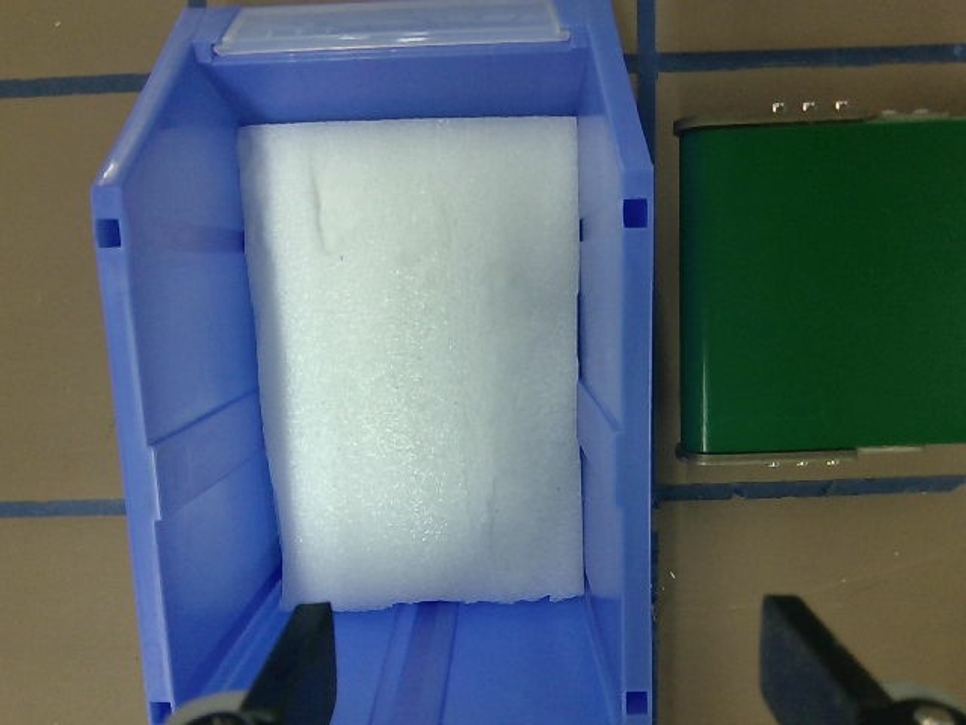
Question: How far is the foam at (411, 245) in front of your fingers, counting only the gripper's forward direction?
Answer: Around 212mm to go.

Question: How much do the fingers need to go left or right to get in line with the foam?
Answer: From here, 53mm left.

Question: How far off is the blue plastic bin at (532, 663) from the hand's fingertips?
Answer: The gap is 194mm.

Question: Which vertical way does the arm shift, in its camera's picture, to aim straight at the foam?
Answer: Should be up.

